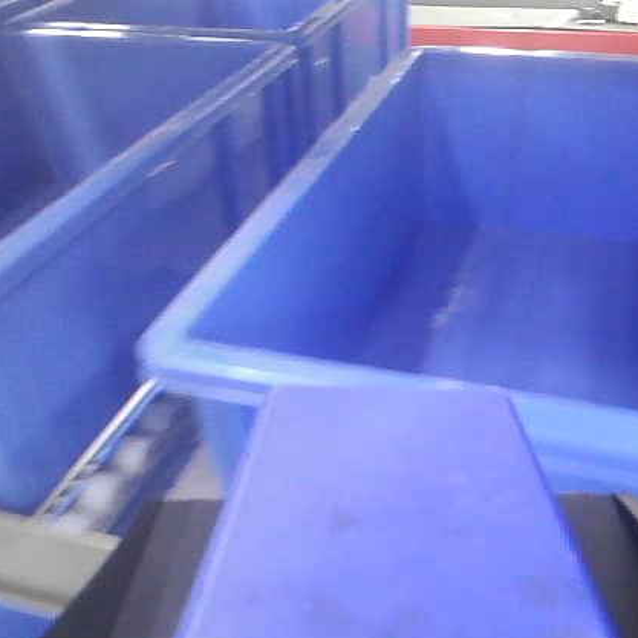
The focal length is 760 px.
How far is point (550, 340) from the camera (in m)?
0.603
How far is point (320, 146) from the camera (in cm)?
50.7
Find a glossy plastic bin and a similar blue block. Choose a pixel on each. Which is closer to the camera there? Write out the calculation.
Glossy plastic bin: at (39, 236), depth ≈ 43.1 cm
Similar blue block: at (395, 582), depth ≈ 7.3 cm
Compare the depths: 7.3 < 43.1
Closer to the camera: similar blue block
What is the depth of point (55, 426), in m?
0.487
